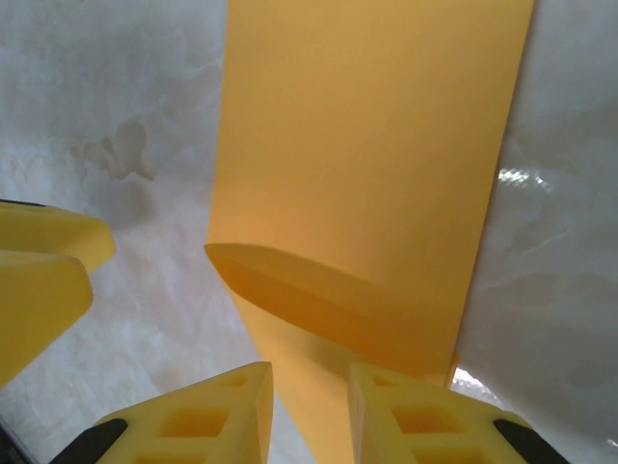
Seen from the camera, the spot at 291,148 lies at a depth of 121 millimetres.
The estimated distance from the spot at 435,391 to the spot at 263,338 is 79 millimetres.
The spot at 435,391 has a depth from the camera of 73 millimetres.
